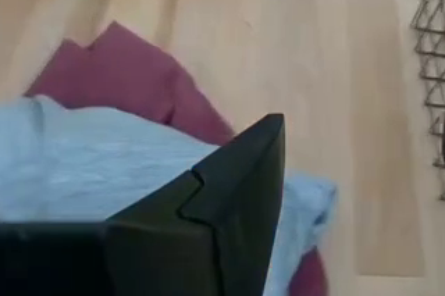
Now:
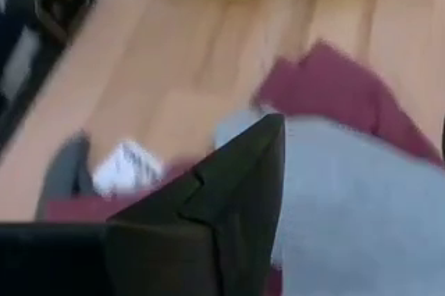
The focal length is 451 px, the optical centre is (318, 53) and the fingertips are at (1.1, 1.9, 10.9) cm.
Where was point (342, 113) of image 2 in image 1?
[135, 101]
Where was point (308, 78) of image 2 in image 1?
[98, 64]
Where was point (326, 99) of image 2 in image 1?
[117, 87]
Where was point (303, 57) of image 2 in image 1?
[95, 41]
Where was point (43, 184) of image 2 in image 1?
out of view
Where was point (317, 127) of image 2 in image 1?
[103, 116]
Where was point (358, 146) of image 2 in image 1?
[147, 135]
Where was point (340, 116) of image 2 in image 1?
[131, 104]
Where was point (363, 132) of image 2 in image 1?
[155, 121]
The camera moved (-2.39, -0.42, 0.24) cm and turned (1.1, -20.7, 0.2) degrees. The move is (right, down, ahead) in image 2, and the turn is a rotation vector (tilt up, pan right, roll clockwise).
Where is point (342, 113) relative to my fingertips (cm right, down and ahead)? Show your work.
In image 1: (135, 101)
Lens distortion: small
With the camera's turn undone = (135, 101) rotated by (-1.1, 20.7, -0.2) degrees = (307, 106)
Parallax in x = 307 − 342 = -35 px
Pixels from centre = 307 − 318 = -11 px
Depth = (focal length × move right − pixels from centre × move ahead) ÷ parallax = (451 × (-2.39) − (-11) × 0.24) ÷ (-35) = (-1077.89 − (-2.64)) ÷ (-35) = -1075.25 ÷ (-35) = 30.7 cm
Right of the camera = (x − centre x) × depth ÷ focal length = (342 − 318) × 30.7 ÷ 451 = 1.6 cm
Down from the camera = (y − centre y) × depth ÷ focal length = (113 − 53) × 30.7 ÷ 451 = 4.1 cm
Offset = (right, down, depth) − fingertips = (1.6, 4.1, 30.7) − (1.1, 1.9, 10.9) = (0.5, 2.2, 19.8) cm
Would closing now pinch that exact spot? no
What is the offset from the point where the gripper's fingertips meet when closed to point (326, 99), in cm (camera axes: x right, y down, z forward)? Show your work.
In image 1: (117, 87)
Lens distortion: small
With the camera's turn undone = (117, 87) rotated by (-1.1, 20.7, -0.2) degrees = (292, 93)
Parallax in x = 292 − 326 = -34 px
Pixels from centre = 292 − 318 = -26 px
Depth = (focal length × move right − pixels from centre × move ahead) ÷ parallax = (451 × (-2.39) − (-26) × 0.24) ÷ (-34) = (-1077.89 − (-6.24)) ÷ (-34) = -1071.65 ÷ (-34) = 31.5 cm
Right of the camera = (x − centre x) × depth ÷ focal length = (326 − 318) × 31.5 ÷ 451 = 0.6 cm
Down from the camera = (y − centre y) × depth ÷ focal length = (99 − 53) × 31.5 ÷ 451 = 3.2 cm
Offset = (right, down, depth) − fingertips = (0.6, 3.2, 31.5) − (1.1, 1.9, 10.9) = (-0.5, 1.3, 20.6) cm
Would closing now pinch that exact spot? no
